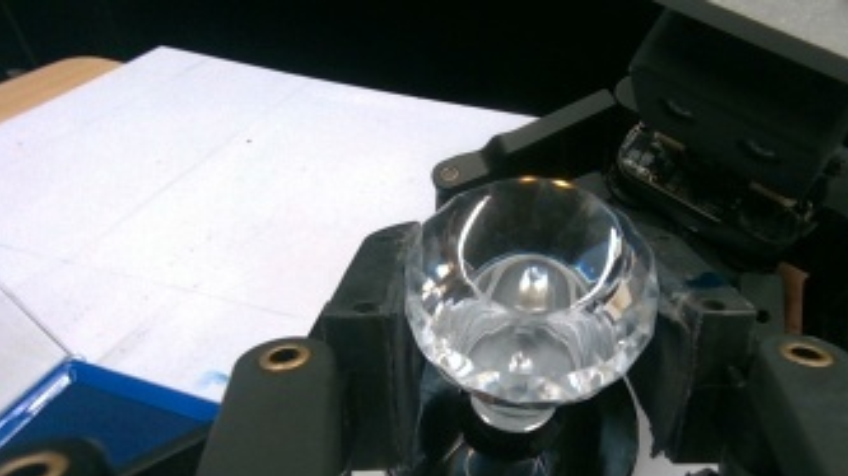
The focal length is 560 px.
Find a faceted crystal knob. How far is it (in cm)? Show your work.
Position in the image: (530, 278)
Edges: (464, 194), (596, 391)
Size in pixels = √((596 - 464)² + (391 - 194)²) = 237 px
True size ≈ 3.6 cm
Depth = focal length · true size / size in pixels = 560 · 3.6 / 237 = 8.5 cm
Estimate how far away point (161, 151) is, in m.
0.380
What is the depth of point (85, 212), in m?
0.322
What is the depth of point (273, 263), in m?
0.306
